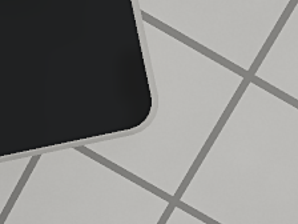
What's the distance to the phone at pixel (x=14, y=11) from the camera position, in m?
About 0.128 metres

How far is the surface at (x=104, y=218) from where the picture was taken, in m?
About 0.141 metres

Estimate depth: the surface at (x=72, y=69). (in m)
About 0.129 metres

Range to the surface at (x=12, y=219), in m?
About 0.140 metres

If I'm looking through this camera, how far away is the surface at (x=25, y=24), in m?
About 0.128 metres

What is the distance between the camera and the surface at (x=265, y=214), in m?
About 0.141 metres

